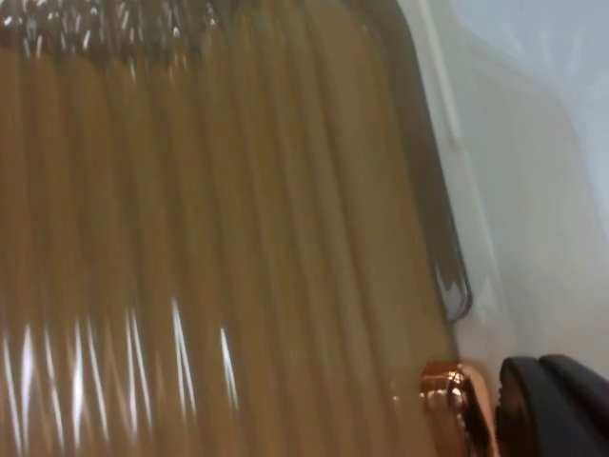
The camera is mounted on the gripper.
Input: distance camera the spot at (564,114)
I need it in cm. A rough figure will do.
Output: 26 centimeters
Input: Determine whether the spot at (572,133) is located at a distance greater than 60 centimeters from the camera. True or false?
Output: false
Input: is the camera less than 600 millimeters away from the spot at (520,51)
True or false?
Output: true
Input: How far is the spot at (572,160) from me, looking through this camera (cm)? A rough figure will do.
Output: 25 centimeters
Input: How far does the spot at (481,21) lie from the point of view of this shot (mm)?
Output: 286 millimeters
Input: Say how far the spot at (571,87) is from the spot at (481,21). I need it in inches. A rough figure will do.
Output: 2 inches
